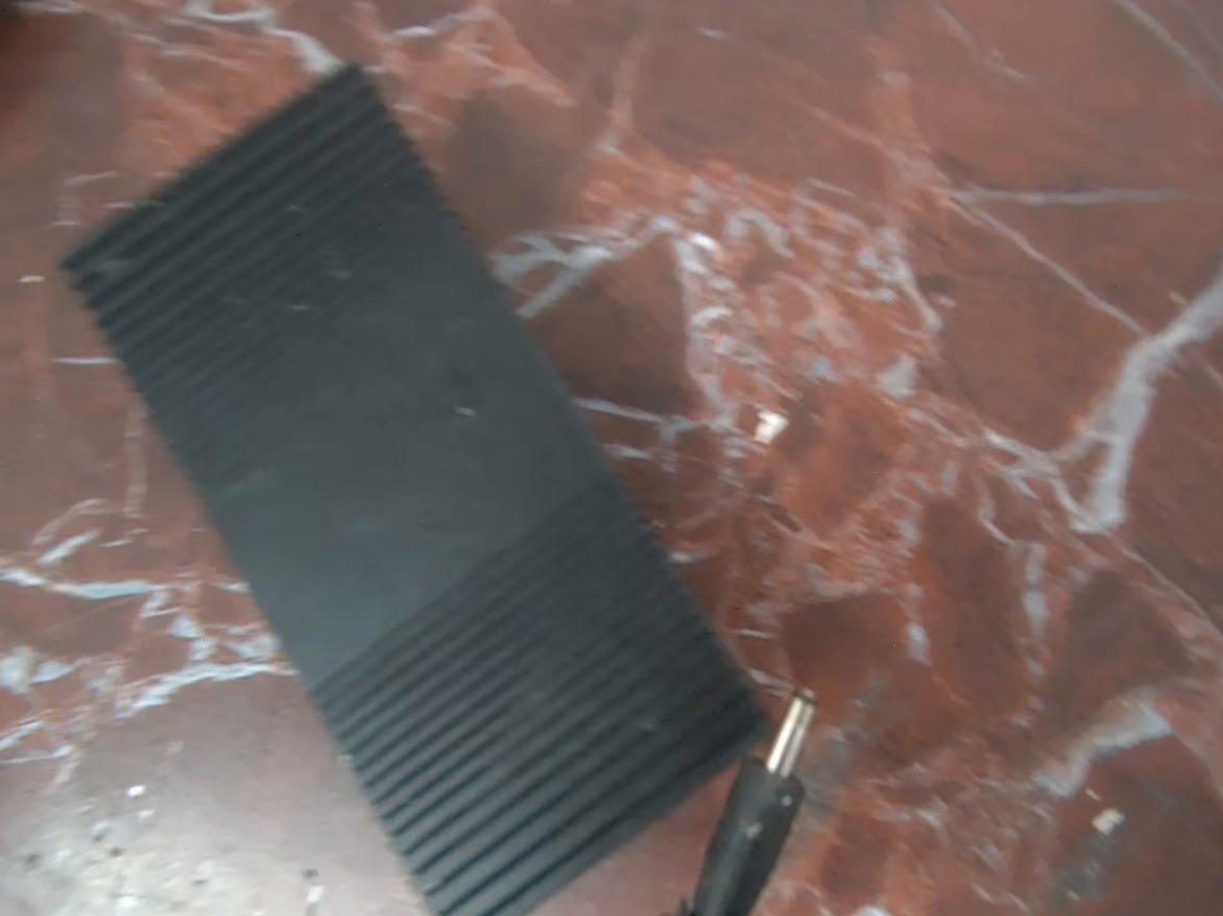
open gripper how much for the switch at [412, 498] in cm? Number only.
6.4
Actual length of the switch at [412, 498], please. I need it in cm. Number only.
13.9
